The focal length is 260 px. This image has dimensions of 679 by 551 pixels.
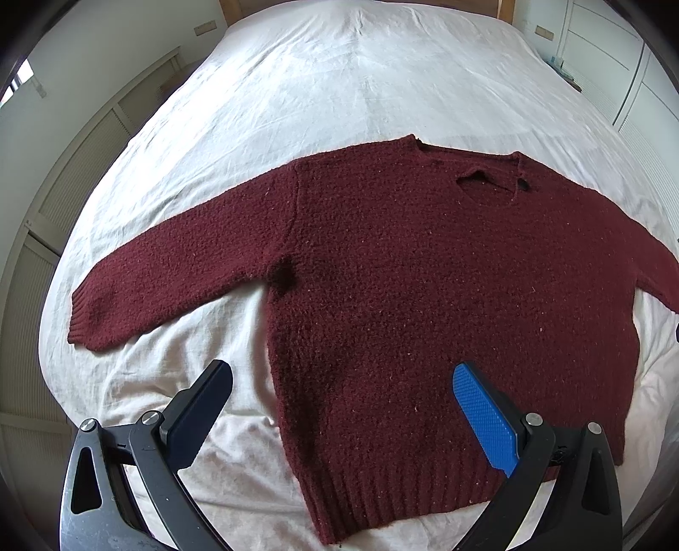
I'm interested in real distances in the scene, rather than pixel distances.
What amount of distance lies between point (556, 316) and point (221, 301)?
1.167 ft

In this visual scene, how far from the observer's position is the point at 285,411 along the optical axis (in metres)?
0.20

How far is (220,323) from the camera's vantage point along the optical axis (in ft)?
0.79

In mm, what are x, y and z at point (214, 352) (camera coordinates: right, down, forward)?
(-128, 65, 233)

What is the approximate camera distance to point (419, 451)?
0.19 meters

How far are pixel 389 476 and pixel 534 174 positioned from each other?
418 mm

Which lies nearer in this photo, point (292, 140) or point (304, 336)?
point (304, 336)

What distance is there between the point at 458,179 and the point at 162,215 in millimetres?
412

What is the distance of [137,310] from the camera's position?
0.834 ft

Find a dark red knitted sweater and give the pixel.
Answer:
(424, 288)

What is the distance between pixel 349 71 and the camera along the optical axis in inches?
17.19

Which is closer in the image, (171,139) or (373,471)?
(373,471)

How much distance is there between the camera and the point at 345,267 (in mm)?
251

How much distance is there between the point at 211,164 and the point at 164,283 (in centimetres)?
20.2

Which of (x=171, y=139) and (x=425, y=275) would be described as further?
(x=171, y=139)

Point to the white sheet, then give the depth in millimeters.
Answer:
(361, 85), 402 millimeters

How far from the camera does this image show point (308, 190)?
290 millimetres

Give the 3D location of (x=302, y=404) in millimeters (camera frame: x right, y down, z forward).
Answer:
(-35, 102, 208)

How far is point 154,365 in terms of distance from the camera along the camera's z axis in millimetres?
231
